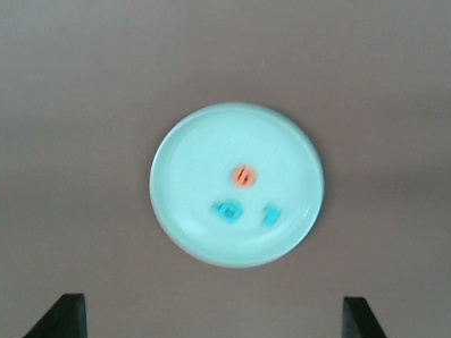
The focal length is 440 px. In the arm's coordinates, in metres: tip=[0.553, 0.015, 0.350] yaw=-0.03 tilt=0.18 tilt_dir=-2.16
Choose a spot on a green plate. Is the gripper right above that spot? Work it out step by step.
Green plate: at (183, 213)
Spot straight below the gripper: (263, 119)
Gap right in the picture ≈ -0.098 m
Gap up in the picture ≈ -0.119 m
Picture right, in the arm's axes = (cos(yaw), sin(yaw)) = (cos(-0.03), sin(-0.03)) = (1.000, -0.030)
Picture up, in the arm's axes = (-sin(yaw), cos(yaw)) = (0.030, 1.000)
Move = gap right × picture right + gap up × picture up = -0.098 × (1.000, -0.030) + (-0.119) × (0.030, 1.000) = (-0.102, -0.116) m
New position = tip + move = (0.553, 0.015) + (-0.102, -0.116) = (0.451, -0.101) m
Distance to move = √((-0.102)² + (-0.116)²) = 0.154 m
Lined up (within 0.02 m)? 0.154 ≥ 0.02, so no
